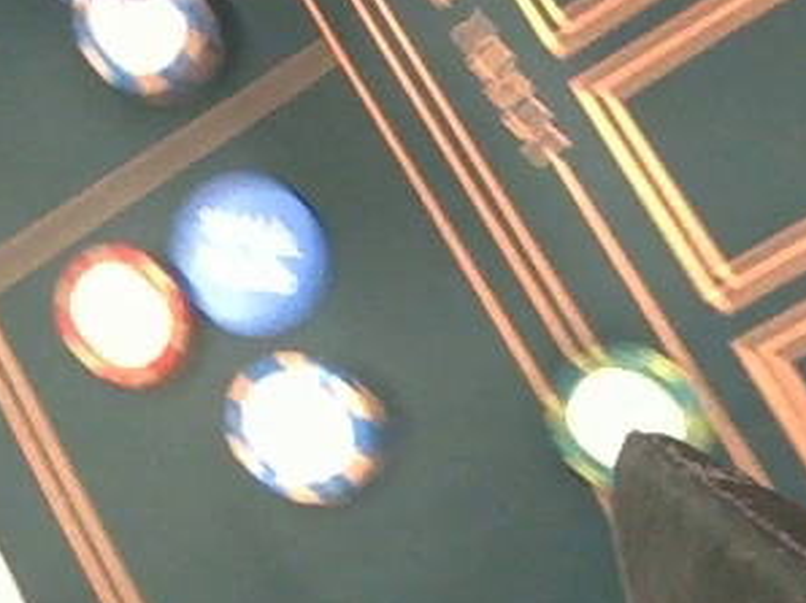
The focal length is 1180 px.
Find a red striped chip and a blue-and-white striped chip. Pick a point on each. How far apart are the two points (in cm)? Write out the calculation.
Red striped chip: at (125, 315), depth ~ 37.6 cm
Blue-and-white striped chip: at (301, 409), depth ~ 35.0 cm
Gap in the image plane ~ 6.2 cm
Depth gap = 37.6 - 35.0 = 2.6 cm
Straight-line distance = sqrt(gap in the image plane**2 + depth gap**2) = sqrt(6.2**2 + 2.6**2) = 6.7 cm
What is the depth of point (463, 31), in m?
0.369
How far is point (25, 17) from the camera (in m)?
0.408
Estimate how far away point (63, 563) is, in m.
0.395
